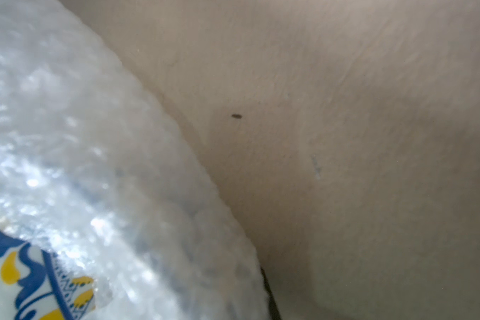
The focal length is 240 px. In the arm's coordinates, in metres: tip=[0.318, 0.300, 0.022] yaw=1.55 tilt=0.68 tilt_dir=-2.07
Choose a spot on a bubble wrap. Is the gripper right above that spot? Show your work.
Bubble wrap: pixel (6, 58)
Going straight down, the gripper lands at: (259, 266)
Gap right in the image ≈ -0.035 m
Gap up in the image ≈ 0.076 m
Image right, in the arm's axes = (cos(yaw), sin(yaw)) = (cos(1.55), sin(1.55)) = (0.021, 1.000)
Image up, in the arm's axes = (-sin(yaw), cos(yaw)) = (-1.000, 0.021)
Move = gap right × image right + gap up × image up = -0.035 × (0.021, 1.000) + 0.076 × (-1.000, 0.021) = (-0.077, -0.033) m
Goal = tip + move = (0.318, 0.300) + (-0.077, -0.033) = (0.241, 0.267) m
Length of the move = √((-0.077)² + (-0.033)²) = 0.084 m
Lined up (within 0.02 m)? 0.084 ≥ 0.02, so no
